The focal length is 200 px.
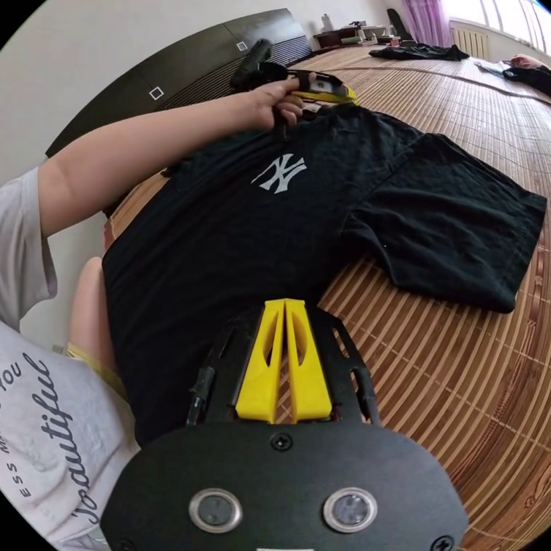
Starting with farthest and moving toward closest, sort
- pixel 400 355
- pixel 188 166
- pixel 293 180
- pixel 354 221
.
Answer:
1. pixel 188 166
2. pixel 293 180
3. pixel 354 221
4. pixel 400 355

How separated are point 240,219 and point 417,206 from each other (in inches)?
10.13

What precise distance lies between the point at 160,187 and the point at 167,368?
626mm

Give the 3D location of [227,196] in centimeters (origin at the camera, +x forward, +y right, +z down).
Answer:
(37.7, -9.3, -15.3)

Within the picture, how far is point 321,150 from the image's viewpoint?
328mm

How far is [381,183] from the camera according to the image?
24.3cm

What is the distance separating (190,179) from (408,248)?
0.546 meters

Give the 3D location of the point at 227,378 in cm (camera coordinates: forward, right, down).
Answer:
(6.8, -1.8, 3.7)

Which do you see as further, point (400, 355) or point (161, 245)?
point (161, 245)

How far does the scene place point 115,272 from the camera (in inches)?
18.72

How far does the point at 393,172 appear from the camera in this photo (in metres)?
0.242

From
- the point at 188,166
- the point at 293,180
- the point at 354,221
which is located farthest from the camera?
the point at 188,166

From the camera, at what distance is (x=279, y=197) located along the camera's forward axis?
31.1 cm

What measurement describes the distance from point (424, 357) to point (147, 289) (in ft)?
1.444

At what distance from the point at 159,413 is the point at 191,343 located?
12.0 centimetres

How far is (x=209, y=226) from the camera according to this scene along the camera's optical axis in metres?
0.355

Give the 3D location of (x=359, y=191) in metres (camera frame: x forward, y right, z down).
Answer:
(0.250, 0.111, -0.113)

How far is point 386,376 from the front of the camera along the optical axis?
0.495 ft

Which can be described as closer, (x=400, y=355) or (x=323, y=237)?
(x=400, y=355)

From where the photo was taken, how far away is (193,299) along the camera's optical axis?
0.290 meters

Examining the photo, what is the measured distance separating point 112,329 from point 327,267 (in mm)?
464

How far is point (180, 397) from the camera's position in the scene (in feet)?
0.744
